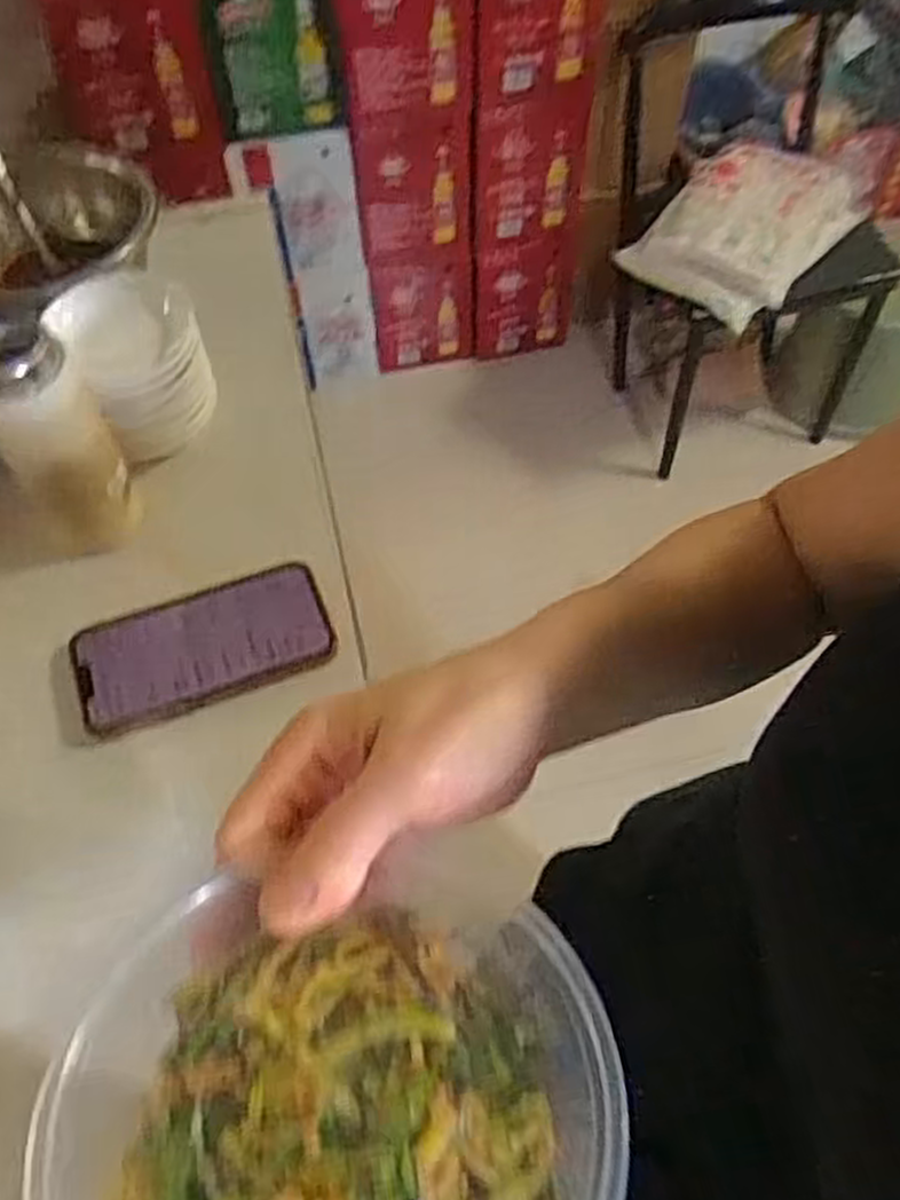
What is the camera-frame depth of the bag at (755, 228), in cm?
154.1
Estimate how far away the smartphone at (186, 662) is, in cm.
53.6
